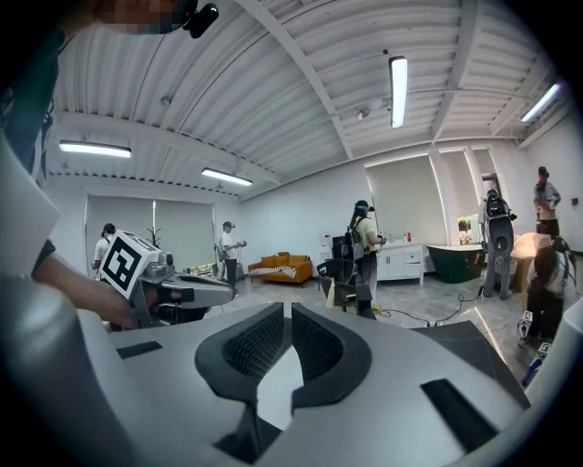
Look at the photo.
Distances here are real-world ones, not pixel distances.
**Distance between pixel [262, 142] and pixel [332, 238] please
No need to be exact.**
89 in

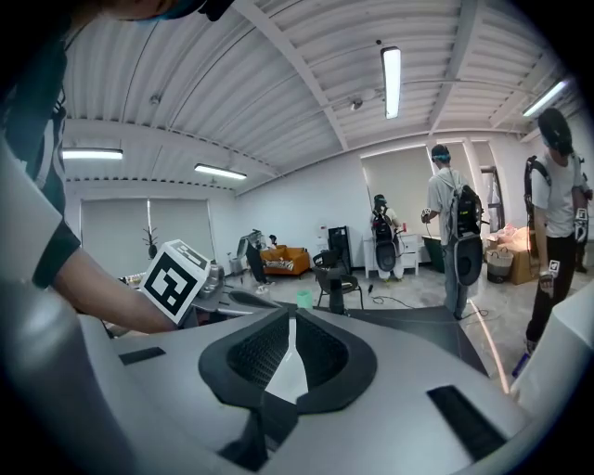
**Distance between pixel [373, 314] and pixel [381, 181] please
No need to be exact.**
122 in

